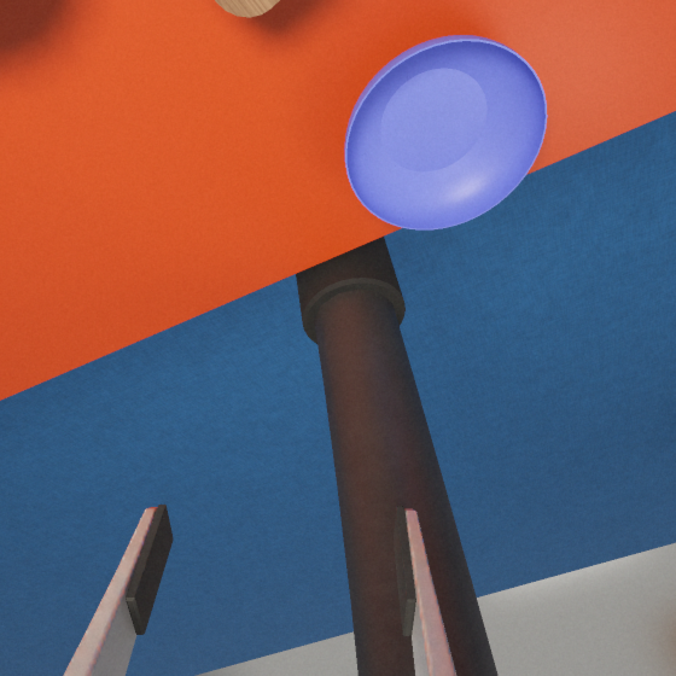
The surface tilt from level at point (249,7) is 0 degrees.
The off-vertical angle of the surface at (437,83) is 90 degrees.
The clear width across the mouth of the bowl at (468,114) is 5.0 inches.
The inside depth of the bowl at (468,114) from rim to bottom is 1.2 inches.
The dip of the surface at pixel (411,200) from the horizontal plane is 40 degrees.
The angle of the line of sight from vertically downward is 49 degrees.
